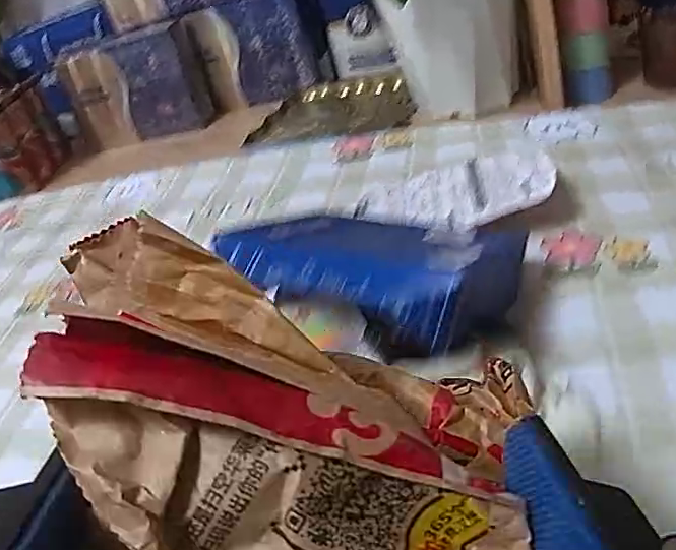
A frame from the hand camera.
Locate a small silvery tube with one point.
small silvery tube not visible
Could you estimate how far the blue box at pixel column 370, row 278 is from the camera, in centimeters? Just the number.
28.7
